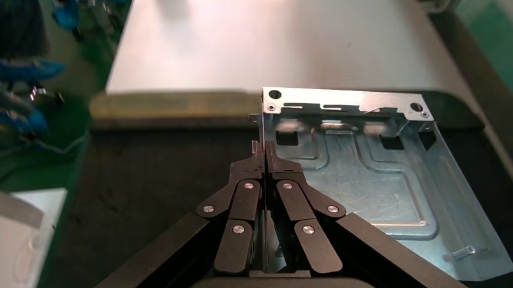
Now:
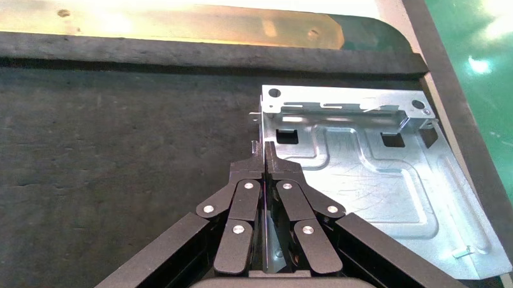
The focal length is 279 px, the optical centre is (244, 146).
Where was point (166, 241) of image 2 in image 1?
on the gripper
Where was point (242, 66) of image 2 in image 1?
hidden
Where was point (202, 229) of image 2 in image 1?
on the gripper
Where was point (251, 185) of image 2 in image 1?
on the gripper
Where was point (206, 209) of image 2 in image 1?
on the gripper
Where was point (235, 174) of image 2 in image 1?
on the gripper
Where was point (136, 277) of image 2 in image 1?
on the gripper
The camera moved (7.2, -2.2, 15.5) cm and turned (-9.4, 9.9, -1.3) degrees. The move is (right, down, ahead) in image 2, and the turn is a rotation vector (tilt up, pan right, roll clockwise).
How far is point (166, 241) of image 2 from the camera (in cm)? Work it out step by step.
In image 1: it moves with the camera, so can't triangulate
Depth ≈ 8.3 cm
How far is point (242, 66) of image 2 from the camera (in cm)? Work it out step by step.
In image 1: hidden, so can't triangulate
Depth ≈ 19.5 cm
